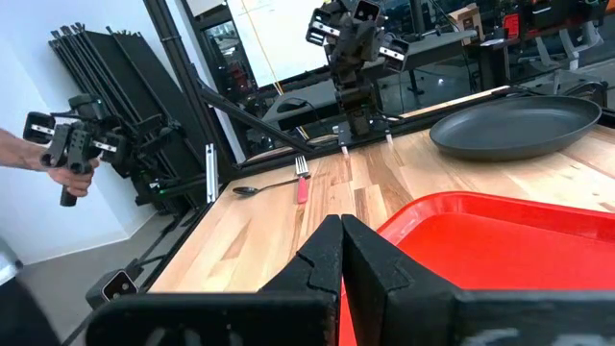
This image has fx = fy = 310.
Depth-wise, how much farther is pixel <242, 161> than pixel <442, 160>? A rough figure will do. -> approximately 366 mm
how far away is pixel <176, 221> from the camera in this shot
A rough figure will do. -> approximately 2936 mm
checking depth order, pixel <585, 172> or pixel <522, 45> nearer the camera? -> pixel <585, 172>
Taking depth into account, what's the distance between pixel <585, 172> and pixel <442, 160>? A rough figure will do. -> approximately 199 mm
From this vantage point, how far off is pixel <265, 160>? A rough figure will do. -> approximately 843 mm
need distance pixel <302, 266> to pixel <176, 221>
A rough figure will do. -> approximately 3176 mm
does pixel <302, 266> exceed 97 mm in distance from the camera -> no
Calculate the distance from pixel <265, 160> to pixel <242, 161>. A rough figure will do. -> approximately 112 mm
